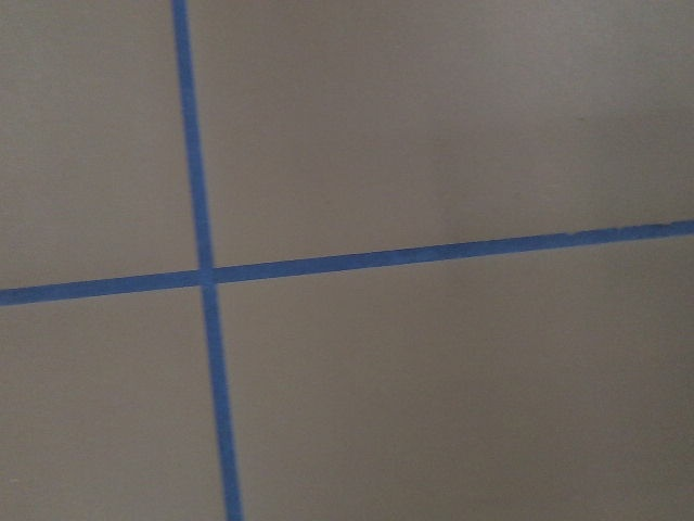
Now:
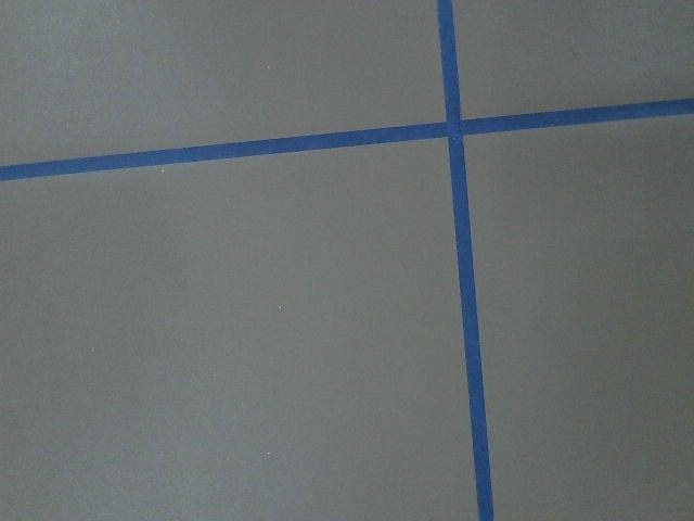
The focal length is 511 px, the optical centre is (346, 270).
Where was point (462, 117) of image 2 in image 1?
[215, 266]
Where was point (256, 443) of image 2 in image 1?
out of view
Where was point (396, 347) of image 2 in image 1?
out of view
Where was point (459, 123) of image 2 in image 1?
[212, 271]
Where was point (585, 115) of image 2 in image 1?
[339, 262]
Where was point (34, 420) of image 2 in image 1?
out of view
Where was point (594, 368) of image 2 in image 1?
out of view
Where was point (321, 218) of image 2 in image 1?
[58, 376]
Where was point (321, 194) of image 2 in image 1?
[59, 349]
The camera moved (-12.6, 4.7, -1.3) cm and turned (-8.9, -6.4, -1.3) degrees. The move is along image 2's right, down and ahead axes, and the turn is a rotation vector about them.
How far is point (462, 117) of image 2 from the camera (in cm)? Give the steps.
In image 1: (215, 266)
Lens distortion: small
Without the rotation = (215, 266) rotated by (8.9, 6.4, 1.3) degrees = (274, 184)
Parallax in x = 274 - 462 = -188 px
Pixels from centre = 274 - 346 = -72 px
Depth = (focal length * move right - pixels from centre * move ahead) / parallax = (511 * (-12.6) - (-72) * (-1.3)) / (-188) = (-6438.6 - 93.6) / (-188) = -6532.2 / (-188) = 34.7 cm
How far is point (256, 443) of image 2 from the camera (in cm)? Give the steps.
In image 1: out of view, so can't triangulate
Estimated depth: about 36.0 cm
